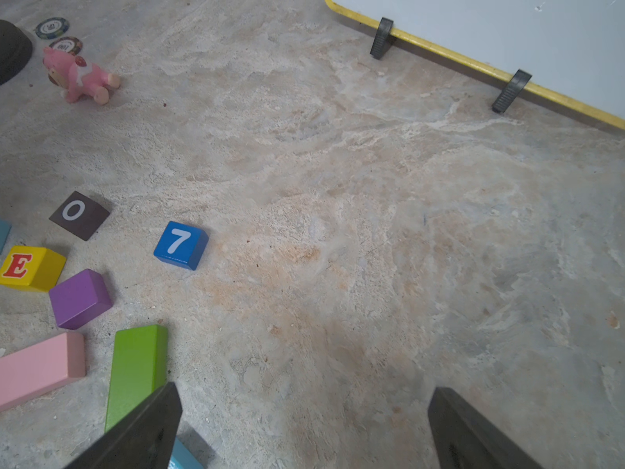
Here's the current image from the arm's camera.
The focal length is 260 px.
The approach-axis offset between the TCP and the green block at 138,364 is 61 millimeters.
The approach-axis offset between the TCP and the pink block at 47,365 is 62 millimeters.
The approach-axis offset between the TCP and the yellow cube at 31,266 is 111 millimeters.
The green block at 138,364 is positioned to the gripper's left.
The left/right displacement of the pink block at 47,365 relative to the tool tip is 175 millimeters left.
